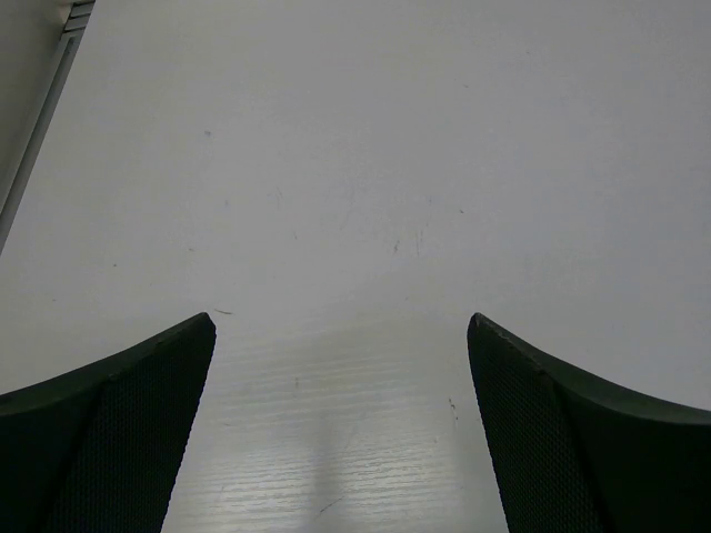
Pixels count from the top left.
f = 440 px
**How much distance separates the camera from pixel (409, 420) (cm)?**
~22.1 centimeters.

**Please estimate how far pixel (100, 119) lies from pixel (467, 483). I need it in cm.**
~40.2 centimeters.

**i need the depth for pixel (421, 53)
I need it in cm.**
~36.4 centimeters.

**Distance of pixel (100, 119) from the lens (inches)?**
~15.0 inches.

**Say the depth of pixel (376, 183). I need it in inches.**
~11.8 inches.

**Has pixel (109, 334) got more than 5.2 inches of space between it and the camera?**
Yes.

